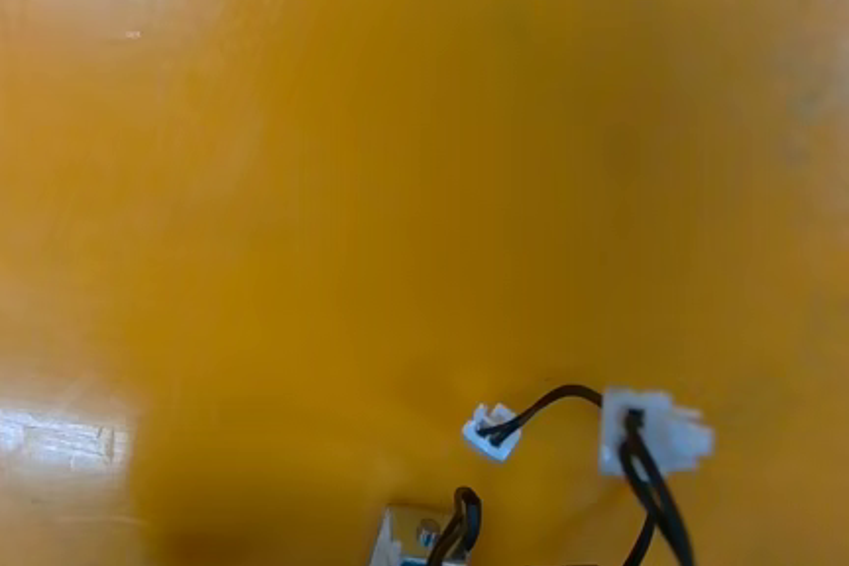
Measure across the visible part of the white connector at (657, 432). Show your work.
Physical span ≈ 1.5 cm
Edges: (602, 432), (714, 432)
Span in pixels = 714 − 602 = 112 px
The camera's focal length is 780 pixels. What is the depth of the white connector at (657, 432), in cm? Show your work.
Distance = focal length × physical span ÷ span in pixels = 780 × 1.5 ÷ 112 = 10.4 cm
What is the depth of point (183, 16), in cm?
8.5
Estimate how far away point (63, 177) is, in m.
0.091
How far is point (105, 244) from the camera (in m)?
0.094
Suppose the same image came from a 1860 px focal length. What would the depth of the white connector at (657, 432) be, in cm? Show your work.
Distance = focal length × physical span ÷ span in pixels = 1860 × 1.5 ÷ 112 = 24.9 cm
